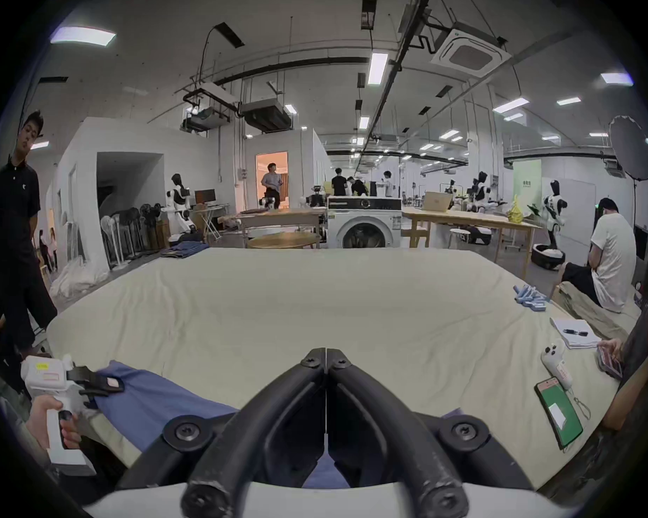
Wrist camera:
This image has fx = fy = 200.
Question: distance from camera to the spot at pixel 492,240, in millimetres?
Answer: Approximately 3335 mm.

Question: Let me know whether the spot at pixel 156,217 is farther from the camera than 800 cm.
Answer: No

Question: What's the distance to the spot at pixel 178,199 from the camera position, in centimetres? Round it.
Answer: Maybe 304 cm.

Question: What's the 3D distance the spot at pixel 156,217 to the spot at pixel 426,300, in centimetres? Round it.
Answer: The distance is about 513 cm.

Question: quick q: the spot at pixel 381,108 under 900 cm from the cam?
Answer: Yes

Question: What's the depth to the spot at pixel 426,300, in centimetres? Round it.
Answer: Maybe 54 cm.

